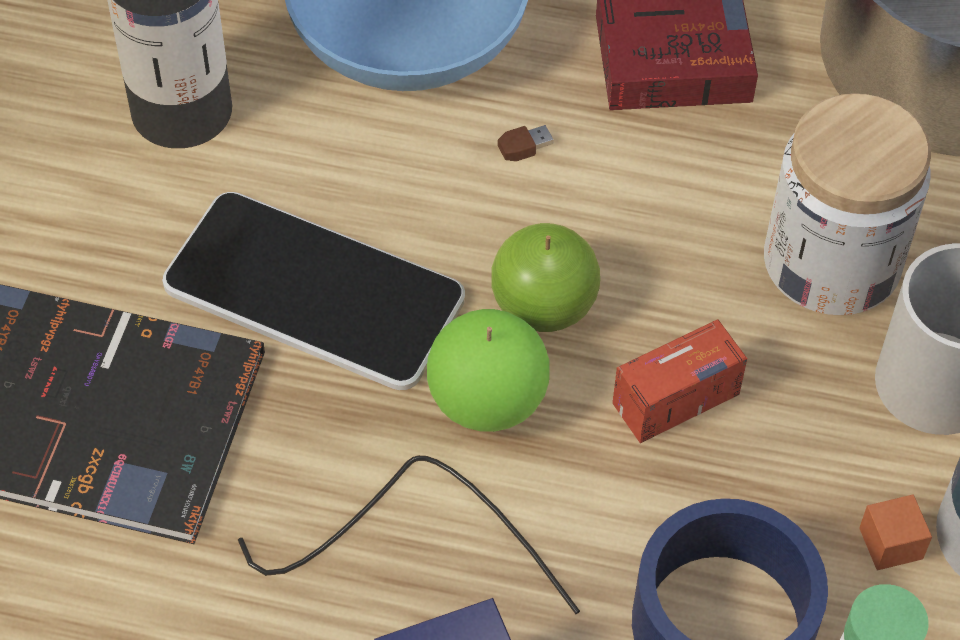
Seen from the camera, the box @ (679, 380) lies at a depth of 1094 millimetres.
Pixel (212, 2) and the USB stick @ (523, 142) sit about 198 millimetres from each other.
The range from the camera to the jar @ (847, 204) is 1079 millimetres.
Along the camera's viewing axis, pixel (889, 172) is 1082 millimetres out.
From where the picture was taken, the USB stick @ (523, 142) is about 1216 millimetres away.
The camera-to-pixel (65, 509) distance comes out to 1088 millimetres.
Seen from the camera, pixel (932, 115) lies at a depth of 1202 millimetres.
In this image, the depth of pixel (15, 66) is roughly 1257 millimetres.
